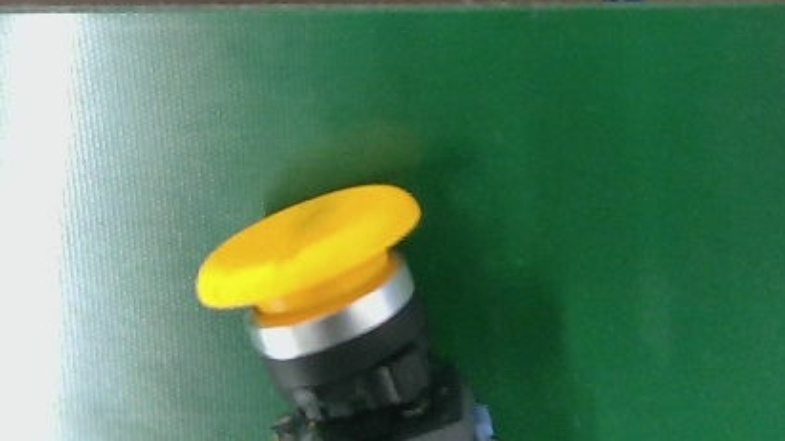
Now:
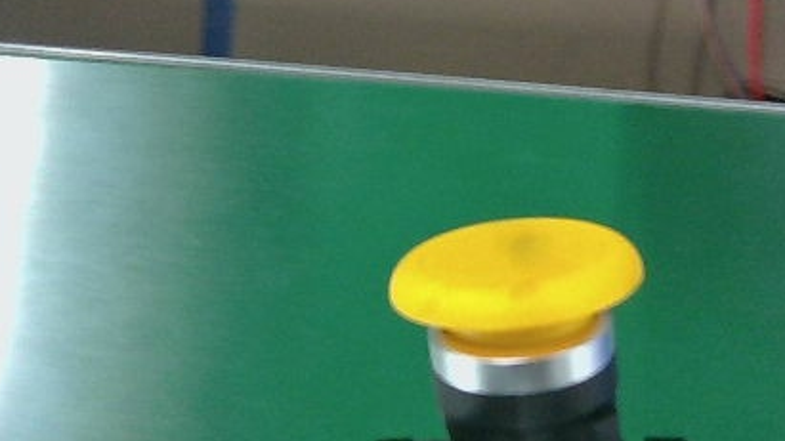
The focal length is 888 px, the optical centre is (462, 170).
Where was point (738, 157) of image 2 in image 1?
out of view
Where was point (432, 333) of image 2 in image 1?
moved
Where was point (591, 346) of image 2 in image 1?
moved
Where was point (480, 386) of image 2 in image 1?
moved
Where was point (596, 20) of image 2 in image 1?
out of view
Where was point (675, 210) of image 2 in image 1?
out of view
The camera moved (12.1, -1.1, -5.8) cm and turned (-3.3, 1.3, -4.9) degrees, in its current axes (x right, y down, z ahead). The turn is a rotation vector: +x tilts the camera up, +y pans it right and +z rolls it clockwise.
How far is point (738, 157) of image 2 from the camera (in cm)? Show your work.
In image 1: out of view, so can't triangulate
Depth ≈ 23.2 cm
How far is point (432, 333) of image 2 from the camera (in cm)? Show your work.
In image 1: it moved, so can't triangulate
Depth ≈ 15.0 cm
